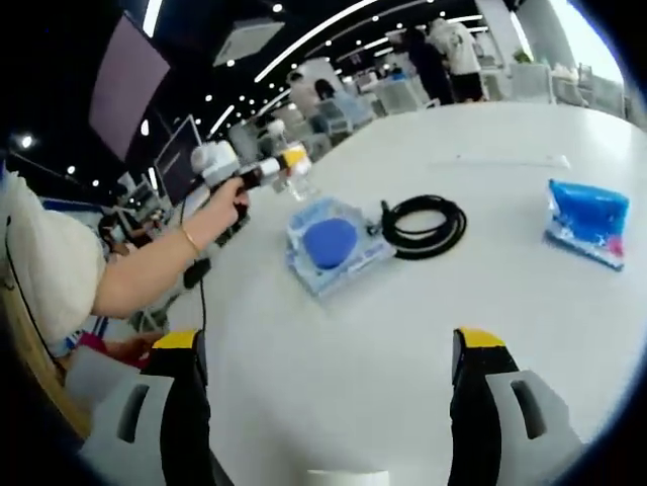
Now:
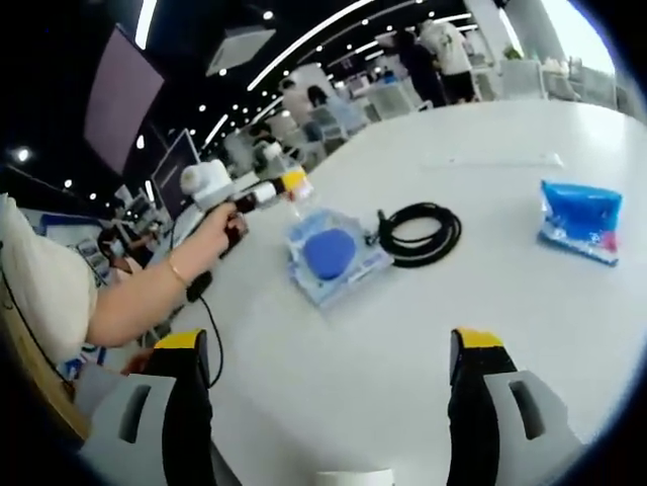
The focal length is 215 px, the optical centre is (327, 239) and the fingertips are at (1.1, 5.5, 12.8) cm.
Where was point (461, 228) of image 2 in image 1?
[467, 222]
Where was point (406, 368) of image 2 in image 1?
[406, 363]
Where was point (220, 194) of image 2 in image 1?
[227, 170]
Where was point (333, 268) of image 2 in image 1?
[333, 257]
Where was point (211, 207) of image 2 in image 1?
[218, 183]
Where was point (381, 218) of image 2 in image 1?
[385, 208]
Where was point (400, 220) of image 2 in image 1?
[404, 211]
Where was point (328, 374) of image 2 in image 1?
[324, 366]
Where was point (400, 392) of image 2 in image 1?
[399, 388]
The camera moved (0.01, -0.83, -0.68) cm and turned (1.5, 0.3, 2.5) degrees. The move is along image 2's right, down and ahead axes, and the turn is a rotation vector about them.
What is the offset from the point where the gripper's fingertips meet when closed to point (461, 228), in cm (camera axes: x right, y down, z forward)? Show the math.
Same point in image 1: (467, 222)
Lens distortion: too large to triangulate
Depth by eye ≈ 23.0 cm
Right of the camera ≈ 16.7 cm
Down from the camera ≈ -1.4 cm
From the fingertips = (right, down, depth) − fingertips = (16.7, -1.4, 23.0) − (1.1, 5.5, 12.8) = (15.6, -6.9, 10.2) cm
Between the fingers? no
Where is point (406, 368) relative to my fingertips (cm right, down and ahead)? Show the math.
Same point in image 1: (406, 363)
Lens distortion: too large to triangulate
Depth by eye ≈ 15.0 cm
Right of the camera ≈ 6.7 cm
Down from the camera ≈ 11.0 cm
From the fingertips = (right, down, depth) − fingertips = (6.7, 11.0, 15.0) − (1.1, 5.5, 12.8) = (5.6, 5.5, 2.2) cm
Between the fingers? no
